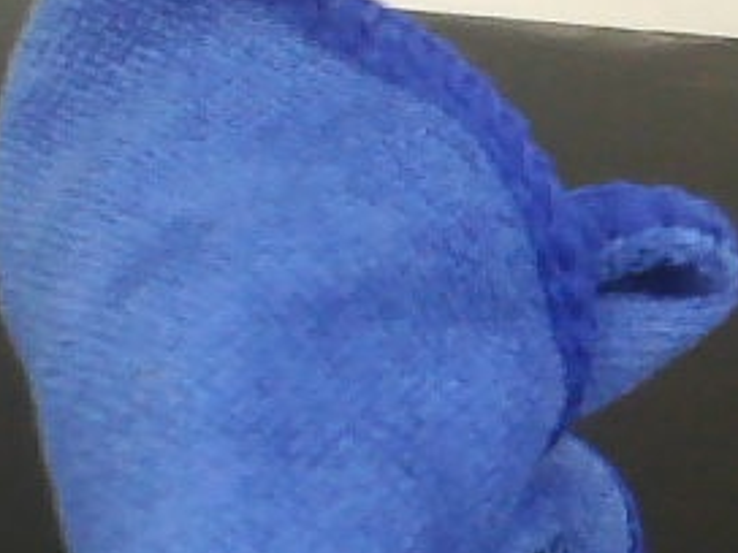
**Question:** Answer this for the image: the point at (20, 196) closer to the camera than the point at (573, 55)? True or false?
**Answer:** true

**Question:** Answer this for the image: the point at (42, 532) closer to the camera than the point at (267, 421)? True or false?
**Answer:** false

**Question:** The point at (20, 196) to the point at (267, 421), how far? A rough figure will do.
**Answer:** 30 millimeters

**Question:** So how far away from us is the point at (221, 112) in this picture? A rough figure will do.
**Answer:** 108 millimeters

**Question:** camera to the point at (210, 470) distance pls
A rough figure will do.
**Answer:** 94 millimeters

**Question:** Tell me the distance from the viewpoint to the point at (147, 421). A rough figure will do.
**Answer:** 97 millimeters

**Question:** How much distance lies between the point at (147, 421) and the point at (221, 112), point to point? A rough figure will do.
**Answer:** 27 millimeters

